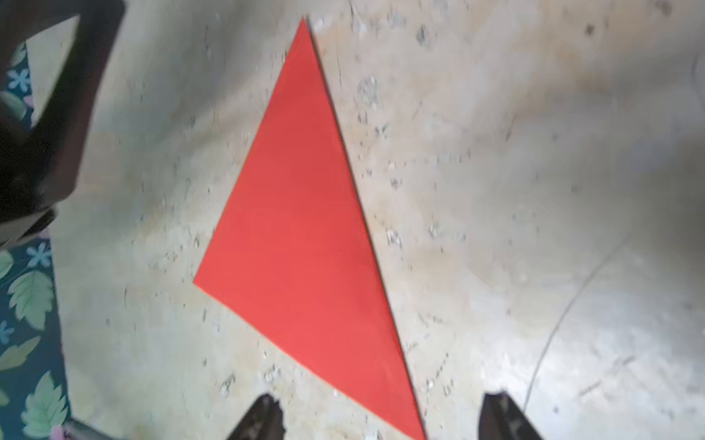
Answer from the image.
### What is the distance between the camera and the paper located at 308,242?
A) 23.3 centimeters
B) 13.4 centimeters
A)

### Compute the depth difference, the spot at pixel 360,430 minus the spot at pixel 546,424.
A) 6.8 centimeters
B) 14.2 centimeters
A)

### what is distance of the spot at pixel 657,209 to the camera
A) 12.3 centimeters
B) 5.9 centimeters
A)

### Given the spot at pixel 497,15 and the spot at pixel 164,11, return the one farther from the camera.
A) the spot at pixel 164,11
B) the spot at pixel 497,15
A)

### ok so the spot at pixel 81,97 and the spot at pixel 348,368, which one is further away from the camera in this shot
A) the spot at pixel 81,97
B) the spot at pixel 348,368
B)

